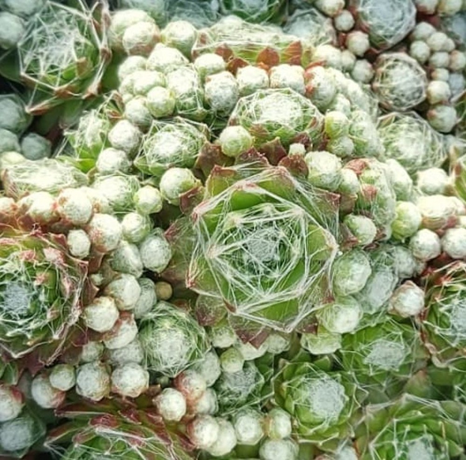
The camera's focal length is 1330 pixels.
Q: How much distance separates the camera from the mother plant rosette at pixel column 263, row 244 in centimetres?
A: Maybe 27.5 centimeters.
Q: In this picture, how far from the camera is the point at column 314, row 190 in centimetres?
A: About 28.5 centimeters.
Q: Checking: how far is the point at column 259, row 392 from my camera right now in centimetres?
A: Its depth is about 30.5 centimeters.
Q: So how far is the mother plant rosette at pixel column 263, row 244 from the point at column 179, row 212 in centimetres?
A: 2.8 centimeters or so.
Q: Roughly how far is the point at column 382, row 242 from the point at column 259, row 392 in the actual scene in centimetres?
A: Close to 4.5 centimeters.
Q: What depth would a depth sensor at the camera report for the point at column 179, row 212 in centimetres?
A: Somewhere near 29.6 centimeters.
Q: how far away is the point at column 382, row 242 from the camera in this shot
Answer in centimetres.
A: Somewhere near 31.0 centimeters.
